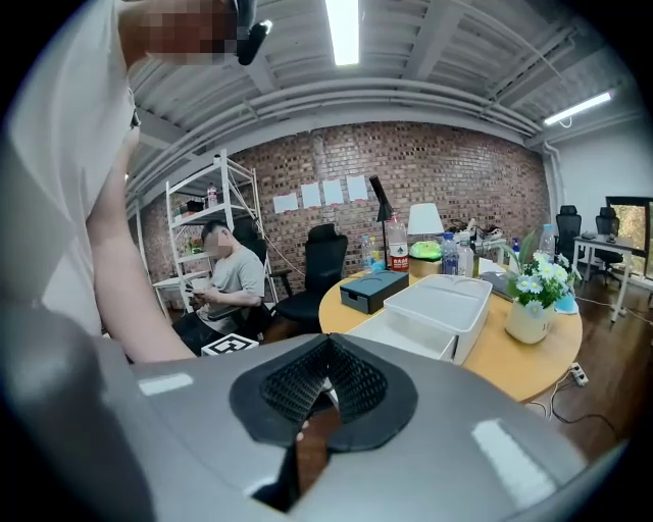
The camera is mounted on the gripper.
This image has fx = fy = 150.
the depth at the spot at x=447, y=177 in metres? 1.56
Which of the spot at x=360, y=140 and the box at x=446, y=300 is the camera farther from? spot at x=360, y=140
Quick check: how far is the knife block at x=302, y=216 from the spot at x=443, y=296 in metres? knife block not visible
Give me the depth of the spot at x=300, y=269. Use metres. 1.91
